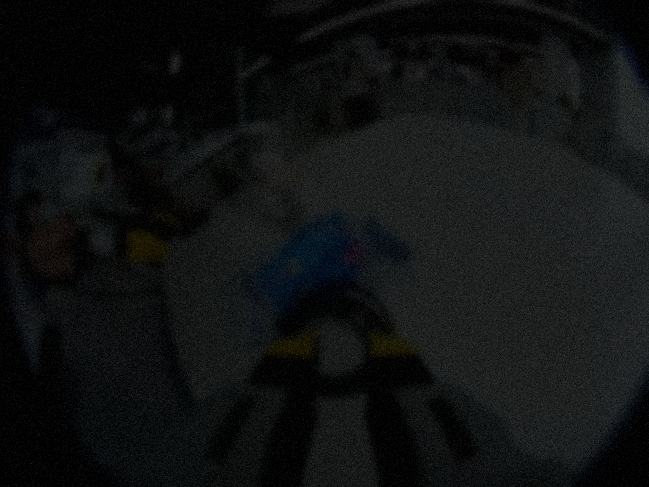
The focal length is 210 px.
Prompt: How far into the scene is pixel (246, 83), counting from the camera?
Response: 3326 mm

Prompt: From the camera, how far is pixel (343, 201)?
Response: 385 mm

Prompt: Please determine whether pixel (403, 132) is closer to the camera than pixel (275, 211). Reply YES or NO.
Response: NO

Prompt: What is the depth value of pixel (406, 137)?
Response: 612 mm

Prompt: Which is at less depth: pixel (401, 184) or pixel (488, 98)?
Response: pixel (401, 184)

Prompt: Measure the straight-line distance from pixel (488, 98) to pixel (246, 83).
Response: 4485 mm

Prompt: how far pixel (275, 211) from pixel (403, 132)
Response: 543 mm

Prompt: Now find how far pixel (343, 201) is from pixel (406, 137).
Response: 404 mm

